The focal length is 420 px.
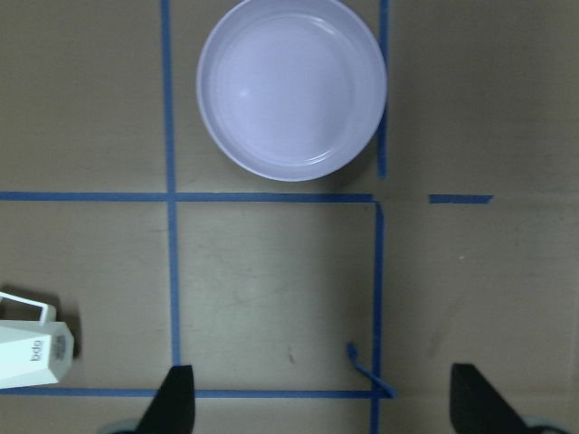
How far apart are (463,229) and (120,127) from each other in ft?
1.35

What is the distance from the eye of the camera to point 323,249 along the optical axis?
0.49m

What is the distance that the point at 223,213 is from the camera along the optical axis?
0.48m

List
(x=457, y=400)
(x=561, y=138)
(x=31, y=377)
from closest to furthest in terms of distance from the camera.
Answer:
(x=457, y=400) → (x=31, y=377) → (x=561, y=138)

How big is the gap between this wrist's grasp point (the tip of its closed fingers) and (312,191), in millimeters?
335

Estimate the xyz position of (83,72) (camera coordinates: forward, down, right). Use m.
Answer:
(0.465, -0.162, -0.231)

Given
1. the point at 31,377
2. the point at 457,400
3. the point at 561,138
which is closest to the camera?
the point at 457,400

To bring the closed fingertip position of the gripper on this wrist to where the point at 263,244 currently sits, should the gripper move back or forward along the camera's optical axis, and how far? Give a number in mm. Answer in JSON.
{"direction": "forward", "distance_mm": 329}

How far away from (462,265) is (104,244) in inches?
16.53

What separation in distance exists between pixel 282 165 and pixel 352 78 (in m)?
0.12

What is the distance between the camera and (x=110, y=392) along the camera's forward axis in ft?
1.66

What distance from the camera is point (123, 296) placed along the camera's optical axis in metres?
0.49

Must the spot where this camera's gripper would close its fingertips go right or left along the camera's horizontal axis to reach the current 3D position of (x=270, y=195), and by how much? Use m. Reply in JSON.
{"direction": "left", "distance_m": 0.038}

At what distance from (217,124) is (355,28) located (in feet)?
0.59

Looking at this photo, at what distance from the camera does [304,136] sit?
1.548 ft

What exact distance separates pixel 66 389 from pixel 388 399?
0.39m

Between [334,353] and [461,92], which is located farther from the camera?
[334,353]

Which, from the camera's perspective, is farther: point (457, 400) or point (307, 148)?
point (307, 148)

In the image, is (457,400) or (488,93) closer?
(457,400)

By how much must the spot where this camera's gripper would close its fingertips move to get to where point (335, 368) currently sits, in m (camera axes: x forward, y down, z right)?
(0.347, 0.124, 0.040)

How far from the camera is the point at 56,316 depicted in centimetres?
49.6

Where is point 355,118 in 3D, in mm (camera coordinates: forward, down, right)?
(465, -111, 70)

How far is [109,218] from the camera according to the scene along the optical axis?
0.48 m

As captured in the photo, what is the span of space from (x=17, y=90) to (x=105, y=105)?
9.9cm

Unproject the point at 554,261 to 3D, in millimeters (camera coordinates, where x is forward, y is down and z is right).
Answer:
(495, 51, 310)

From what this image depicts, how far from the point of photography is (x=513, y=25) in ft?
1.53

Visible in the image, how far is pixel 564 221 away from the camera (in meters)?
0.49
